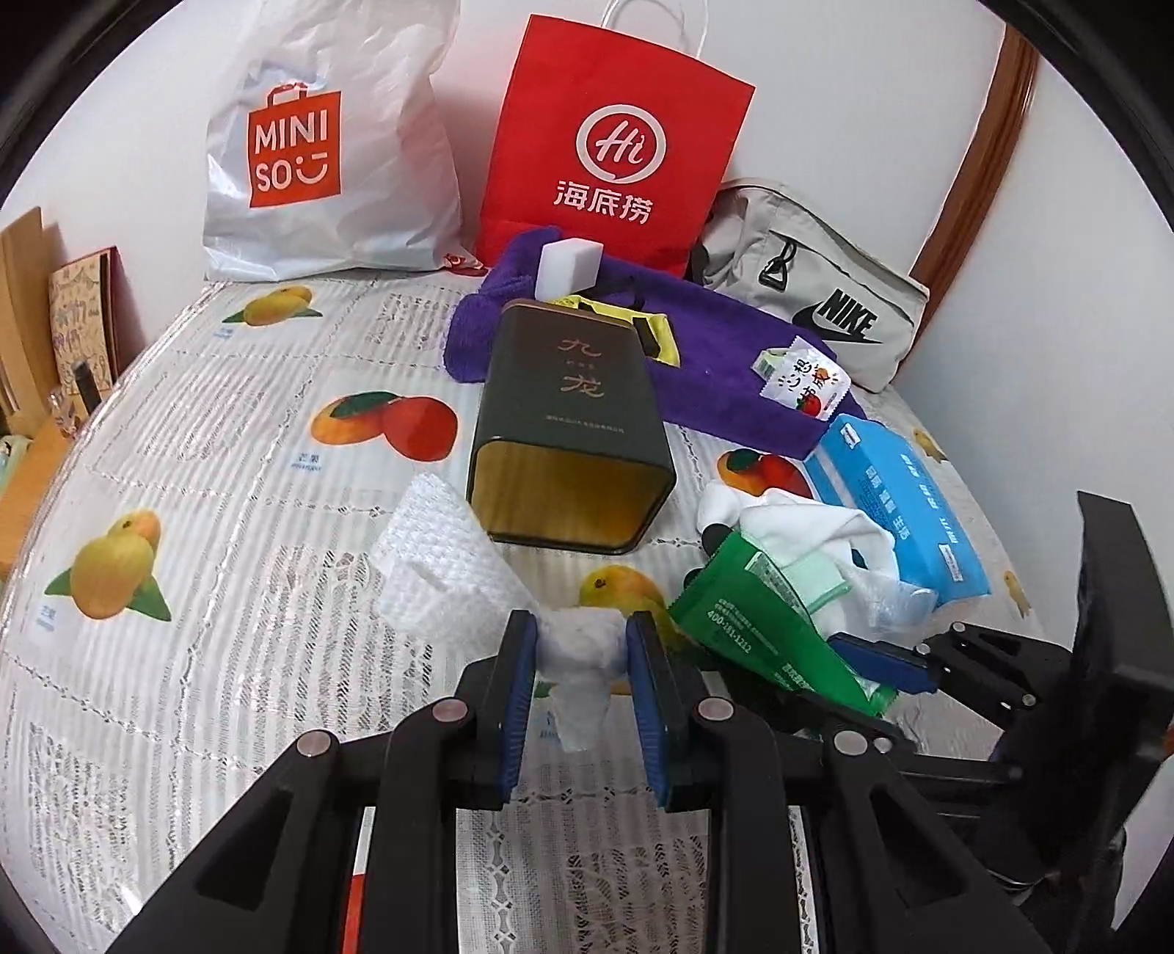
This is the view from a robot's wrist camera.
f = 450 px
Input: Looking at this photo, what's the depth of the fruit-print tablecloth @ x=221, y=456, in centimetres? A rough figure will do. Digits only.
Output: 18
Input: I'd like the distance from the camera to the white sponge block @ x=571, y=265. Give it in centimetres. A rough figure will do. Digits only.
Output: 32
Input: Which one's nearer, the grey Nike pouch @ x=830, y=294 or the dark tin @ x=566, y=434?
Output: dark tin
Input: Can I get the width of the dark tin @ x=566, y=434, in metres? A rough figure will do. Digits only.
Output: 0.08
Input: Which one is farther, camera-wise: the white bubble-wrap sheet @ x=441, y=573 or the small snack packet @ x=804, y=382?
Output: small snack packet
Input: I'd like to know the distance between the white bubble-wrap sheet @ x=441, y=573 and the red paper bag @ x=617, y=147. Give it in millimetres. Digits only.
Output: 414
